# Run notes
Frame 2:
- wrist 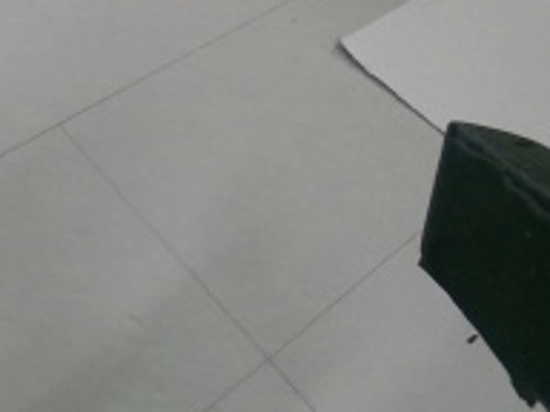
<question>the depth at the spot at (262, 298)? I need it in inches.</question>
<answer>6.5in</answer>
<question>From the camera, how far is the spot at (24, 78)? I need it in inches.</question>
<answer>7.4in</answer>
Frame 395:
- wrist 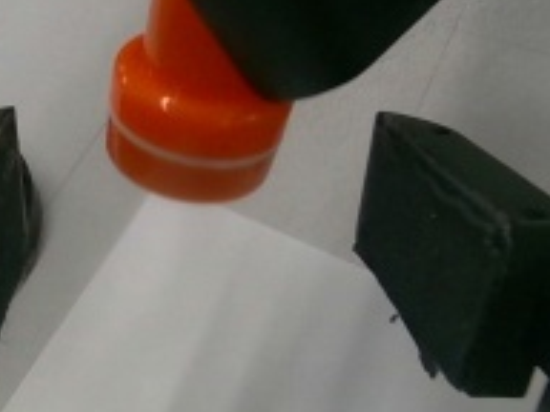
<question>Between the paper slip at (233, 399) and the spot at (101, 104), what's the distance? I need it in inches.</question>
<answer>4.4in</answer>
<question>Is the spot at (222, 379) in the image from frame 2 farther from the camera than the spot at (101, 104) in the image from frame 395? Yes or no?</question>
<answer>no</answer>
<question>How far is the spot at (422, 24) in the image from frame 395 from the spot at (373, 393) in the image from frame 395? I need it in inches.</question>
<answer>5.4in</answer>
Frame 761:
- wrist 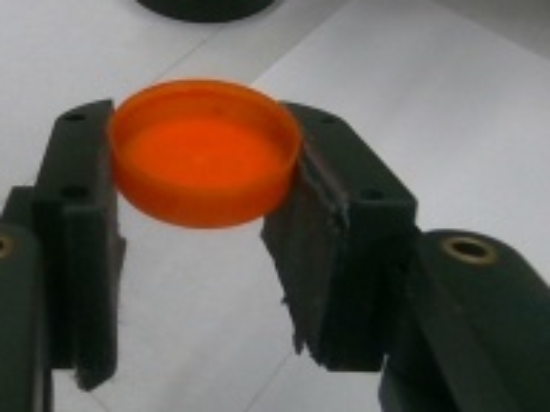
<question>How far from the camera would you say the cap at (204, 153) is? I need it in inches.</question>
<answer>4.3in</answer>
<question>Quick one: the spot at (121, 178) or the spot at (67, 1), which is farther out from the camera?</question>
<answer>the spot at (67, 1)</answer>
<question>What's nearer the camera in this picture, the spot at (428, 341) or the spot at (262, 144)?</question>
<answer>the spot at (428, 341)</answer>
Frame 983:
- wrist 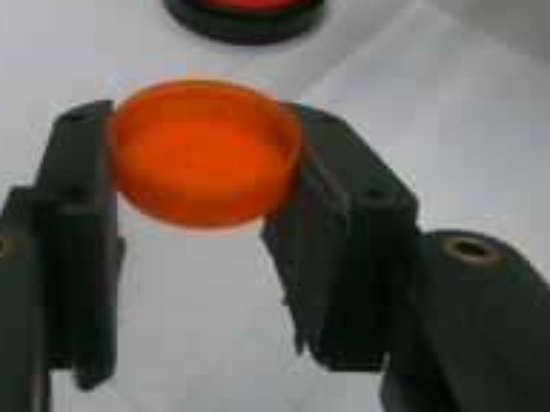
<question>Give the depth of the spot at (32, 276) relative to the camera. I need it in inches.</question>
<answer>2.8in</answer>
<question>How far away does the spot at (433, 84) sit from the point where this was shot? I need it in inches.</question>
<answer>9.8in</answer>
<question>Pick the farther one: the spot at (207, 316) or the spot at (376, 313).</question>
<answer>the spot at (207, 316)</answer>
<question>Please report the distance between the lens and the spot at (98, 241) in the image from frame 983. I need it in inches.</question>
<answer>3.2in</answer>
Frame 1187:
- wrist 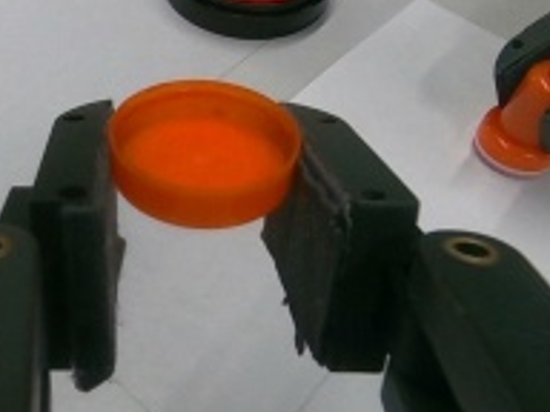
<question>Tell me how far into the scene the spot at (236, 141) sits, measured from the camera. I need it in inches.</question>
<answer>4.4in</answer>
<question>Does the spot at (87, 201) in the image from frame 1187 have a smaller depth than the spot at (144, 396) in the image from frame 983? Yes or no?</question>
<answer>yes</answer>
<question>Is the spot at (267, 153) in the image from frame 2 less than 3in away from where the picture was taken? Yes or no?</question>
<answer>no</answer>
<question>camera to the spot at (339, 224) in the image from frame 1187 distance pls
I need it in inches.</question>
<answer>3.6in</answer>
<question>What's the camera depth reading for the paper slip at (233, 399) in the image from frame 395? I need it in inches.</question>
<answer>6.3in</answer>
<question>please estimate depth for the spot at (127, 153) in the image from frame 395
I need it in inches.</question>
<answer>3.9in</answer>
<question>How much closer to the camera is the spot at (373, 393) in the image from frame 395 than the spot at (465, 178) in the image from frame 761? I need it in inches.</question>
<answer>2.0in</answer>
